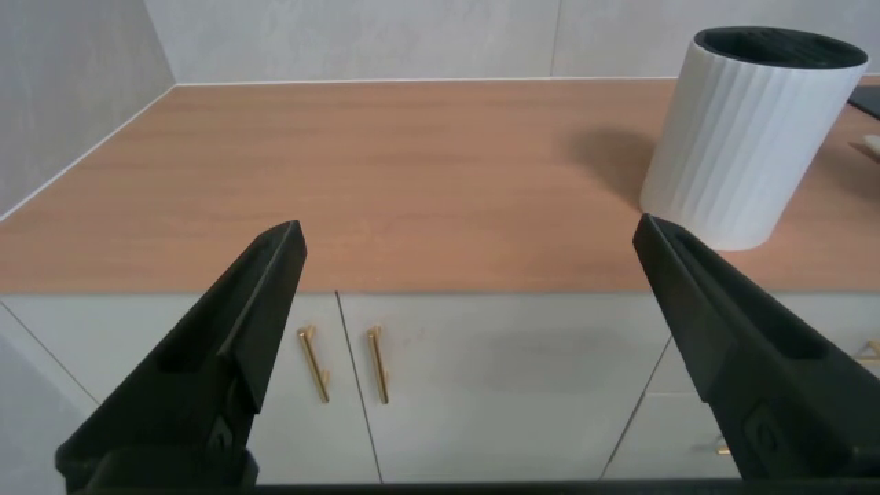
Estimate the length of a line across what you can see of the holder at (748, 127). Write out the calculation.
Actual size ≈ 14.6 cm
Edges: (675, 89), (811, 161)
Size in the image = √((811 - 675)² + (161 - 89)²) = 154 px
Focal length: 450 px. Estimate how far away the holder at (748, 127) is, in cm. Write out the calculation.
Distance = focal length × actual size / size in the image = 450 × 14.6 / 154 = 42.7 cm
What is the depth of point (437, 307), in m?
0.50
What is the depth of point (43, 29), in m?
0.62
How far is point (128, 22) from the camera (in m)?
0.78
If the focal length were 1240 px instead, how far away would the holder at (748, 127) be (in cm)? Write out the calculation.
Distance = focal length × actual size / size in the image = 1240 × 14.6 / 154 = 117.6 cm
